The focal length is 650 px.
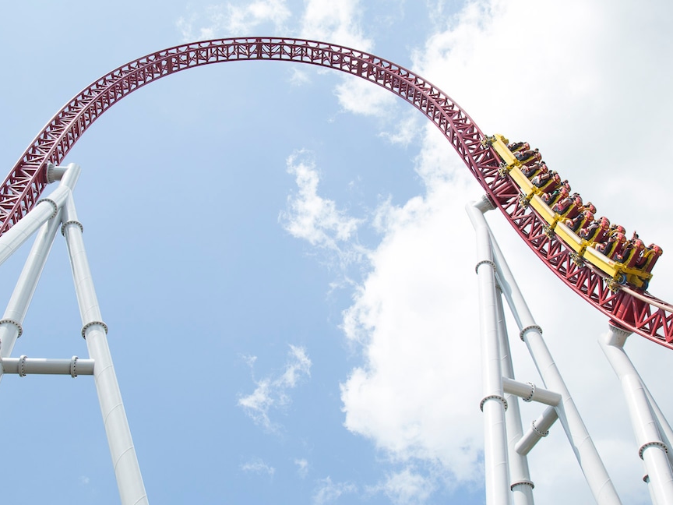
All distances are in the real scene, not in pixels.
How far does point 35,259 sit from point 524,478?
27.2 feet

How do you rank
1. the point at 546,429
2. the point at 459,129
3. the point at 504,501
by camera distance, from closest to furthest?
the point at 504,501, the point at 546,429, the point at 459,129

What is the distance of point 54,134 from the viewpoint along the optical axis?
46.6 feet

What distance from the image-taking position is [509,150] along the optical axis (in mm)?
14541

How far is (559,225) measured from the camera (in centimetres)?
1227

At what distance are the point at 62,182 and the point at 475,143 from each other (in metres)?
9.38

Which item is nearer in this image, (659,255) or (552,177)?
(659,255)

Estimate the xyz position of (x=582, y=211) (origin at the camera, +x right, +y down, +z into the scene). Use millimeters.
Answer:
(4526, -760, 12407)

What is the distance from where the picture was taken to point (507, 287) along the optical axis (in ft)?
37.2

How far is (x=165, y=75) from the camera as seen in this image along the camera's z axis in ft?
60.5

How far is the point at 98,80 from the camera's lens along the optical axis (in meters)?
16.3

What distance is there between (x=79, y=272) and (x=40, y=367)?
1699mm

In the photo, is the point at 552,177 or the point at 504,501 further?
the point at 552,177

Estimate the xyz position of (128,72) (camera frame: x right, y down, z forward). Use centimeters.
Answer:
(-561, -485, 1735)

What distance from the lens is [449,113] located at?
55.7 ft

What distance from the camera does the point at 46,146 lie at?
45.0 feet

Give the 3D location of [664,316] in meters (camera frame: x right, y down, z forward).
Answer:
(4.91, 0.96, 10.16)

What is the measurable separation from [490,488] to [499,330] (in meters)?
2.95

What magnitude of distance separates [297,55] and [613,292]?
1219 cm

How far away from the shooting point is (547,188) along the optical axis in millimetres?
13109

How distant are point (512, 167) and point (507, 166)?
0.14 m

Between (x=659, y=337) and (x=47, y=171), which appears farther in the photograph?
(x=47, y=171)

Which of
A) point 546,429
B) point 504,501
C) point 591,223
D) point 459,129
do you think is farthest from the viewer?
point 459,129
